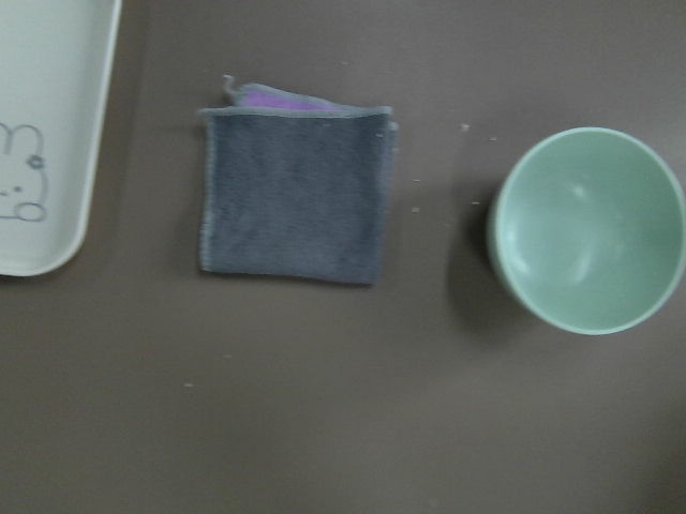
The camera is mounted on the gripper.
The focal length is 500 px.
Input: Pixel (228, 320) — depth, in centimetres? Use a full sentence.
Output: The distance between the lens and pixel (228, 320) is 34.1 cm.
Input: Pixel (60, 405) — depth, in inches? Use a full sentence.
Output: The z-distance from the camera to pixel (60, 405) is 12.7 in.
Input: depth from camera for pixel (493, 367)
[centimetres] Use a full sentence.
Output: Pixel (493, 367) is at a depth of 36.4 cm.
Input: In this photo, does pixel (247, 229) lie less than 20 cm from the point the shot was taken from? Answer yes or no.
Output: No
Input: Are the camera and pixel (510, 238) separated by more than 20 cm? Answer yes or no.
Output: Yes
